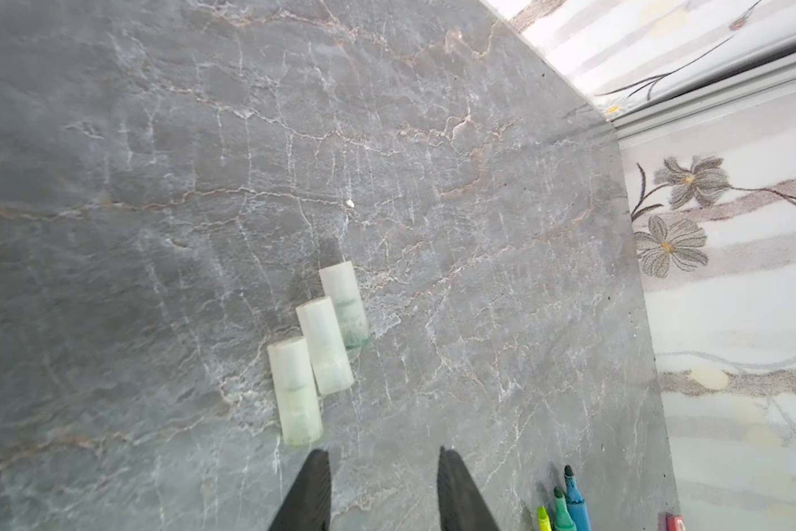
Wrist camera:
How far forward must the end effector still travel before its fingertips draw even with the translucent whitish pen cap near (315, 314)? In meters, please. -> Around 0.067 m forward.
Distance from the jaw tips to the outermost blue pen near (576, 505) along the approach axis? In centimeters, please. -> 11.8 cm ahead.
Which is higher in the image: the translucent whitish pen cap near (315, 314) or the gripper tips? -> In the image, the translucent whitish pen cap near (315, 314) appears higher than the gripper tips.
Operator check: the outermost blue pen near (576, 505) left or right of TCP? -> I'm going with right.
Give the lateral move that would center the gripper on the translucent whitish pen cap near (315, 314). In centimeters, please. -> 2.7 cm left, roughly.
